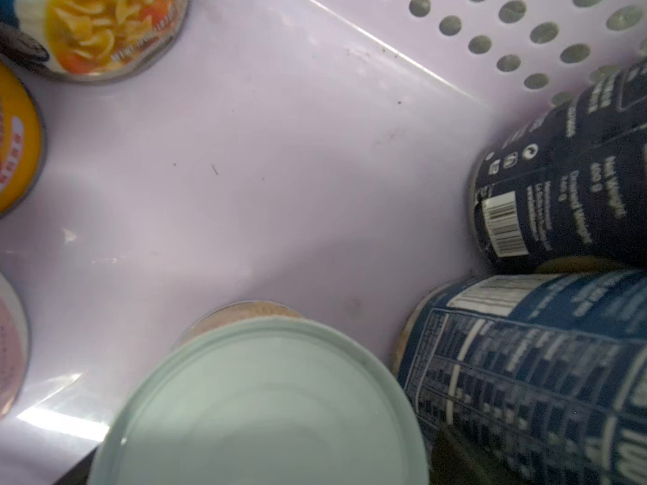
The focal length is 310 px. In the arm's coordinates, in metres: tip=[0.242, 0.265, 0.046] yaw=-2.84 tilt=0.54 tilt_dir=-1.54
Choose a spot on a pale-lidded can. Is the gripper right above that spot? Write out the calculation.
Pale-lidded can: pixel (257, 422)
Spot straight below the gripper: (287, 446)
Error right in the picture ≈ -0.010 m
Error up in the picture ≈ 0.017 m
Picture right, in the arm's axes = (cos(yaw), sin(yaw)) = (cos(-2.84), sin(-2.84)) = (-0.955, -0.297)
Picture up, in the arm's axes = (-sin(yaw), cos(yaw)) = (0.297, -0.955)
Move = error right × picture right + error up × picture up = -0.010 × (-0.955, -0.297) + 0.017 × (0.297, -0.955) = (0.015, -0.013) m
New position = tip + move = (0.242, 0.265) + (0.015, -0.013) = (0.257, 0.252) m
Length of the move = √(0.015² + (-0.013)²) = 0.01985 m
Lined up (within 0.02 m)? 0.01985 < 0.02, so yes
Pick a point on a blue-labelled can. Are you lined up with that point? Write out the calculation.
Blue-labelled can: pixel (583, 383)
Spot straight below the gripper: (287, 446)
Error right in the picture ≈ 0.056 m
Error up in the picture ≈ 0.026 m
Picture right, in the arm's axes = (cos(yaw), sin(yaw)) = (cos(-2.84), sin(-2.84)) = (-0.955, -0.297)
Picture up, in the arm's axes = (-sin(yaw), cos(yaw)) = (0.297, -0.955)
Move = error right × picture right + error up × picture up = 0.056 × (-0.955, -0.297) + 0.026 × (0.297, -0.955) = (-0.046, -0.041) m
New position = tip + move = (0.242, 0.265) + (-0.046, -0.041) = (0.196, 0.224) m
Length of the move = √((-0.046)² + (-0.041)²) = 0.062 m
Lined up (within 0.02 m)? 0.062 ≥ 0.02, so no
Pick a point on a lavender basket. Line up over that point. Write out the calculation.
Lavender basket: pixel (511, 43)
Spot straight below the gripper: (287, 446)
Error right in the picture ≈ 0.088 m
Error up in the picture ≈ 0.135 m
Picture right, in the arm's axes = (cos(yaw), sin(yaw)) = (cos(-2.84), sin(-2.84)) = (-0.955, -0.297)
Picture up, in the arm's axes = (-sin(yaw), cos(yaw)) = (0.297, -0.955)
Move = error right × picture right + error up × picture up = 0.088 × (-0.955, -0.297) + 0.135 × (0.297, -0.955) = (-0.044, -0.155) m
New position = tip + move = (0.242, 0.265) + (-0.044, -0.155) = (0.198, 0.110) m
Length of the move = √((-0.044)² + (-0.155)²) = 0.161 m
Already lined up (within 0.02 m)? 0.161 ≥ 0.02, so no
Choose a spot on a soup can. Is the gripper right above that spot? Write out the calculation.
Soup can: pixel (108, 38)
Spot straight below the gripper: (287, 446)
Error right in the picture ≈ -0.061 m
Error up in the picture ≈ 0.125 m
Picture right, in the arm's axes = (cos(yaw), sin(yaw)) = (cos(-2.84), sin(-2.84)) = (-0.955, -0.297)
Picture up, in the arm's axes = (-sin(yaw), cos(yaw)) = (0.297, -0.955)
Move = error right × picture right + error up × picture up = -0.061 × (-0.955, -0.297) + 0.125 × (0.297, -0.955) = (0.095, -0.101) m
New position = tip + move = (0.242, 0.265) + (0.095, -0.101) = (0.337, 0.164) m
Length of the move = √(0.095² + (-0.101)²) = 0.139 m
Lined up (within 0.02 m)? 0.139 ≥ 0.02, so no
